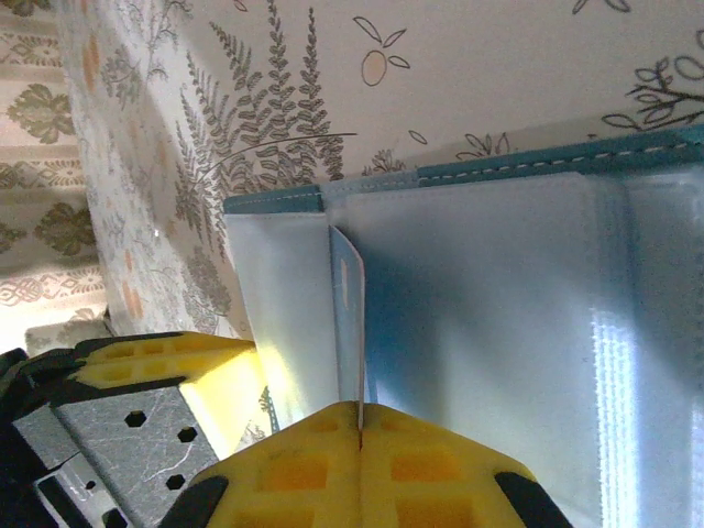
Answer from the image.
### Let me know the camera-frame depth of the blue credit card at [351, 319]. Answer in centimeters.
Close to 12.2 centimeters.

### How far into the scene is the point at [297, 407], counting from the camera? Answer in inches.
6.1 inches from the camera.

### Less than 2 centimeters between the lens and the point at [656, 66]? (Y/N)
N

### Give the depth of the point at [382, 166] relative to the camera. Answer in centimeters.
Around 10.4 centimeters.

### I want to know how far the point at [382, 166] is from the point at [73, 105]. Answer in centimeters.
Straight line: 48.1 centimeters.

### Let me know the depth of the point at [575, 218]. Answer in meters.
Somewhere near 0.068 meters.

